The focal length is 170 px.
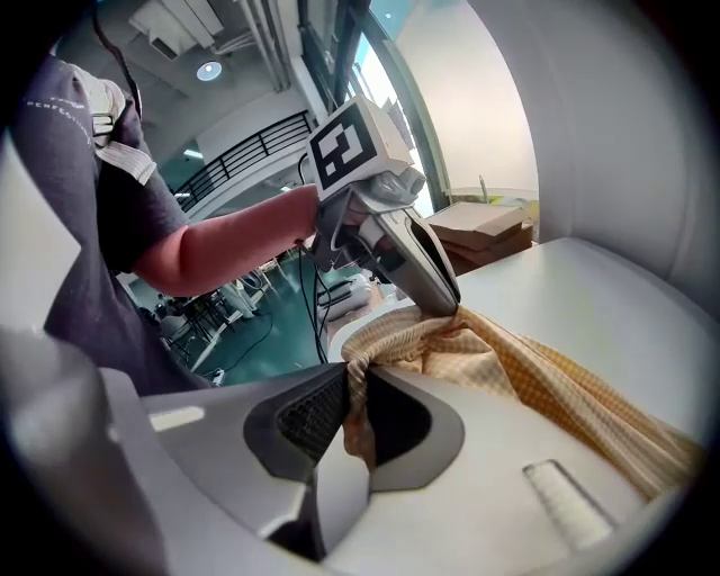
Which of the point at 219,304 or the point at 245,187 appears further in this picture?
the point at 245,187

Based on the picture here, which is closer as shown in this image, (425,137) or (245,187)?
(425,137)

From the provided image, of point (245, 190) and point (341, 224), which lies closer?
point (341, 224)

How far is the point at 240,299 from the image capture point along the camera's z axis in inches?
88.31

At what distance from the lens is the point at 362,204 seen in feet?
0.376

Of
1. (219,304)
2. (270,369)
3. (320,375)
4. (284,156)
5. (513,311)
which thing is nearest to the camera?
(320,375)

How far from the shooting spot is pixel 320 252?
0.180 meters

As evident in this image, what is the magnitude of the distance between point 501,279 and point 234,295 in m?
2.875

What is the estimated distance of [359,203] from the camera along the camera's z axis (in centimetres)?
11.6

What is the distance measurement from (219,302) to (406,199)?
3.447 m

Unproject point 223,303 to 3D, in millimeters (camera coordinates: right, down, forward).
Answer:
(-2407, 353, 2512)

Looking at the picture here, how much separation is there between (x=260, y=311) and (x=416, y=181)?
9.568 feet

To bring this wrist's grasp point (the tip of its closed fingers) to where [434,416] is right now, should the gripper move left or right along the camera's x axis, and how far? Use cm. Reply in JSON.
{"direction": "right", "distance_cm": 3.6}

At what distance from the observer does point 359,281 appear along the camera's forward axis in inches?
33.45

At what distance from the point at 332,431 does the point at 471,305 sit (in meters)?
0.244

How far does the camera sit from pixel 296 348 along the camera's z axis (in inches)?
59.88

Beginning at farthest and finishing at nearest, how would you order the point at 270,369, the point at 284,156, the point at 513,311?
the point at 284,156
the point at 270,369
the point at 513,311

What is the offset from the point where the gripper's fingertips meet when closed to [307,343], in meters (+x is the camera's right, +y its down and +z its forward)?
(-0.488, 0.521, 1.414)

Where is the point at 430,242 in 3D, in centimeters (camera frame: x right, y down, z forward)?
(7.4, -4.3, 16.8)

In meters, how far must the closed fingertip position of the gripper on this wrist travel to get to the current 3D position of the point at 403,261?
0.082

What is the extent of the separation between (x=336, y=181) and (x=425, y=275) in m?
0.096

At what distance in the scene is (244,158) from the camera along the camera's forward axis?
3.484 meters

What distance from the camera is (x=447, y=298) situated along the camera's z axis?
0.125 metres

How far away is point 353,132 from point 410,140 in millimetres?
1478

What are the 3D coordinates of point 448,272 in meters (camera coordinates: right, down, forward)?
(0.085, -0.010, 0.153)

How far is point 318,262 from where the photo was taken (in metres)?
0.188

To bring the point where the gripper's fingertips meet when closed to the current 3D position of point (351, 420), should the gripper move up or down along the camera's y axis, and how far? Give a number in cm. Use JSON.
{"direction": "down", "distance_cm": 4.4}
